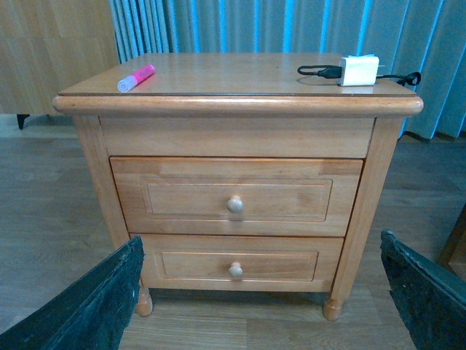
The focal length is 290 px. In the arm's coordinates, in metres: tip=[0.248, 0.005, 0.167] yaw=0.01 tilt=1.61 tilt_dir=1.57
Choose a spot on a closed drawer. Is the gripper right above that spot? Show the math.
Closed drawer: at (237, 197)
Going straight down, the gripper lands: below the image
Gap right in the image ≈ -0.007 m
Gap up in the image ≈ 0.310 m
Image right, in the arm's axes = (cos(yaw), sin(yaw)) = (cos(0.01), sin(0.01)) = (1.000, 0.010)
Image up, in the arm's axes = (-sin(yaw), cos(yaw)) = (-0.010, 1.000)
Move = gap right × image right + gap up × image up = -0.007 × (1.000, 0.010) + 0.310 × (-0.010, 1.000) = (-0.010, 0.310) m
Goal = tip + move = (0.248, 0.005) + (-0.010, 0.310) = (0.238, 0.315) m
Length of the move = √((-0.010)² + 0.310²) = 0.310 m
Lined up (within 0.02 m)? 0.310 ≥ 0.02, so no
